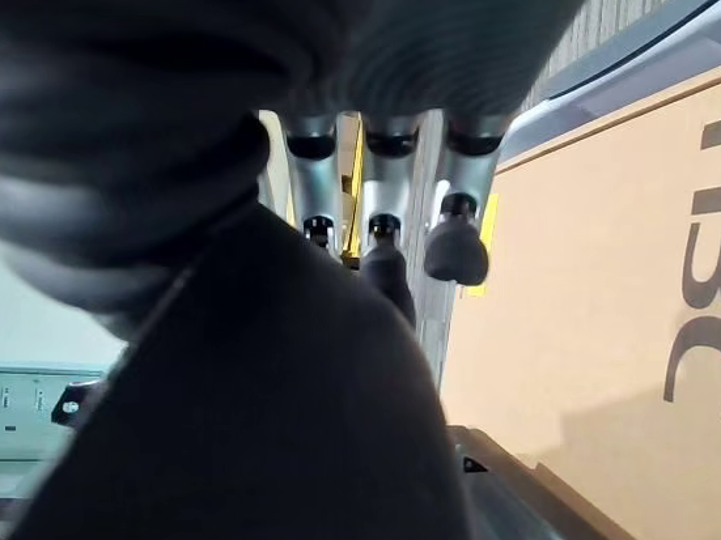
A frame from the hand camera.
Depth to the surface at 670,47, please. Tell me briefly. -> Relative to the camera, the surface at 670,47 sits at a depth of 0.349 m.
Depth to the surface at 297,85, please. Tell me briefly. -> Relative to the camera, the surface at 297,85 sits at a depth of 0.073 m.
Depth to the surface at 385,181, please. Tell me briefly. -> Relative to the camera, the surface at 385,181 sits at a depth of 0.137 m.
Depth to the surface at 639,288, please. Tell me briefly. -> Relative to the camera, the surface at 639,288 sits at a depth of 0.323 m.
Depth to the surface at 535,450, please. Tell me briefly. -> Relative to the camera, the surface at 535,450 sits at a depth of 0.391 m.
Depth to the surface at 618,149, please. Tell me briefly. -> Relative to the camera, the surface at 618,149 sits at a depth of 0.357 m.
